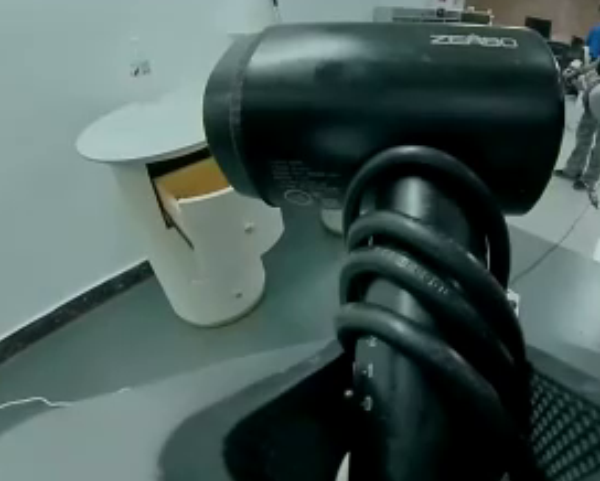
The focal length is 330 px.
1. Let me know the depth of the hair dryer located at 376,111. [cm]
10.4 cm
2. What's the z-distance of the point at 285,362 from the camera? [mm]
102 mm
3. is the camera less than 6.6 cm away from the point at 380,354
No
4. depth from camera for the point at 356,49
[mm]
106 mm
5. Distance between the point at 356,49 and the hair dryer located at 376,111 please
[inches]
1.0 in
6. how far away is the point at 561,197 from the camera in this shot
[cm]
180.8 cm
